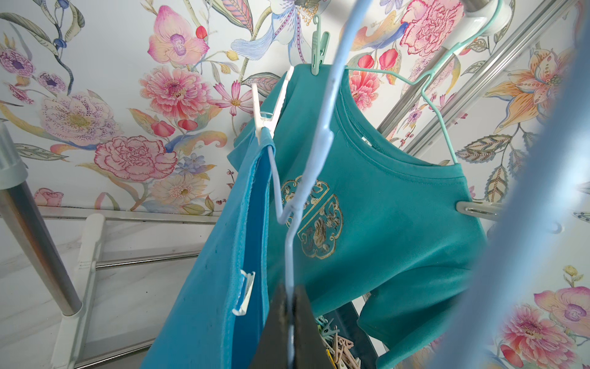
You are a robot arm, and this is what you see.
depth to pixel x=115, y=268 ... 452mm.
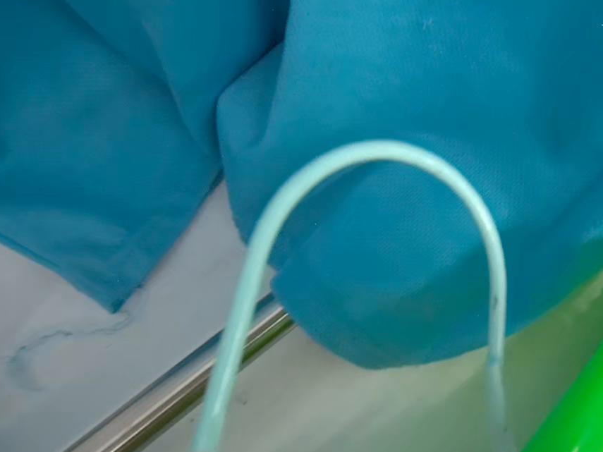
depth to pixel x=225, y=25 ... 165mm.
